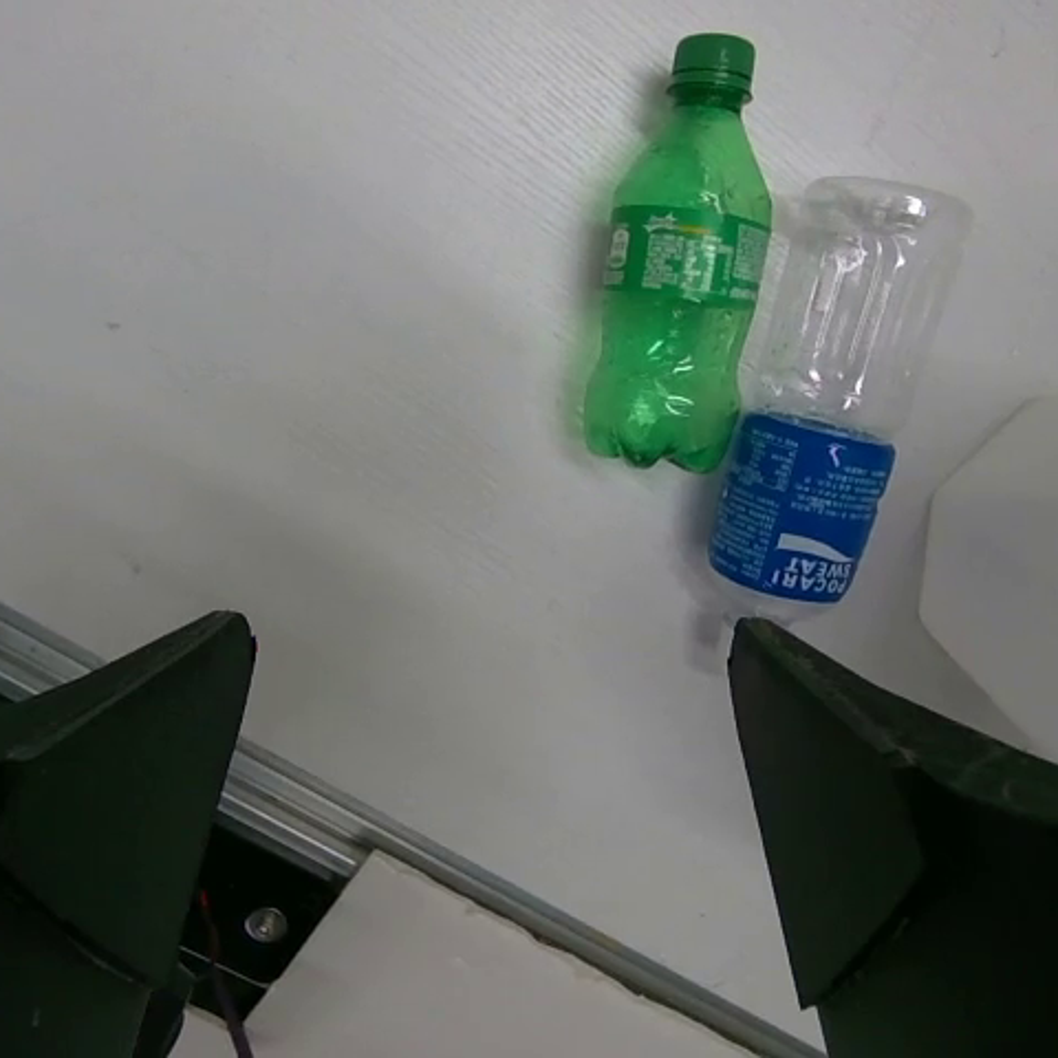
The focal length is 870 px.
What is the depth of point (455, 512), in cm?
39.1
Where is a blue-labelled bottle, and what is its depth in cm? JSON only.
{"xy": [873, 243], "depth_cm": 36.6}
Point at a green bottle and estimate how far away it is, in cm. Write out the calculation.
Location: (693, 210)
Opposite edges: (612, 240), (763, 262)
Apparent size = sqrt((763 - 612)^2 + (262 - 240)^2) = 153 px
Actual size ≈ 5.8 cm
Depth = focal length * actual size / apparent size = 870 * 5.8 / 153 = 33.0 cm
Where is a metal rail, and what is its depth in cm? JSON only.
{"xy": [285, 805], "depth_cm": 42.1}
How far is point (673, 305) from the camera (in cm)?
32.4
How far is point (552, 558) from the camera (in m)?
0.40
